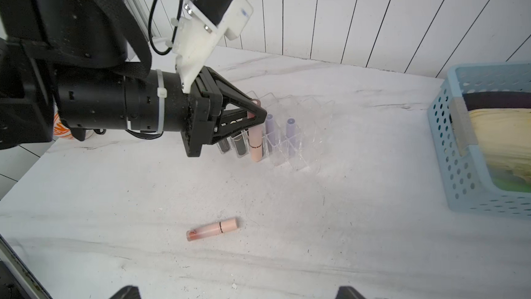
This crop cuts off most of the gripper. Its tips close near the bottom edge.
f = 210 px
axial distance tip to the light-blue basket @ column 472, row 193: 18.4 centimeters
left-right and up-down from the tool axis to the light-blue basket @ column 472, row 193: Right 32.1 centimeters, down 5.3 centimeters
